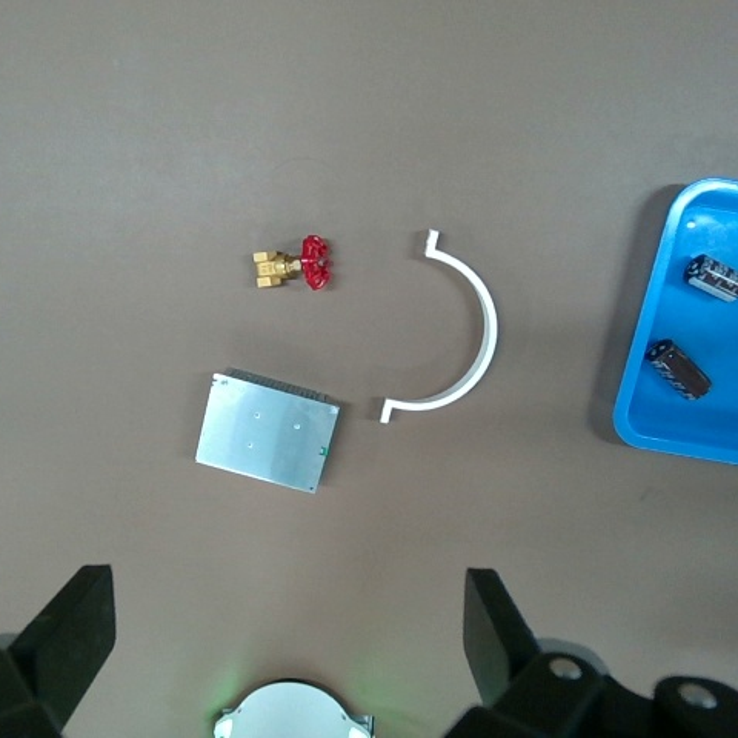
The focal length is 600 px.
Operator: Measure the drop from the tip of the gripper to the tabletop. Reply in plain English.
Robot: To bring its tips level with the tabletop, the hand must descend 46.5 cm.
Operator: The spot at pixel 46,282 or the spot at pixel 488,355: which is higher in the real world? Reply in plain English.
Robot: Of the spot at pixel 46,282 and the spot at pixel 488,355, the spot at pixel 488,355 is higher.
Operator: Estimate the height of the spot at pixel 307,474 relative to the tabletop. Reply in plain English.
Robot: Relative to the tabletop, the height of the spot at pixel 307,474 is 3.7 cm.
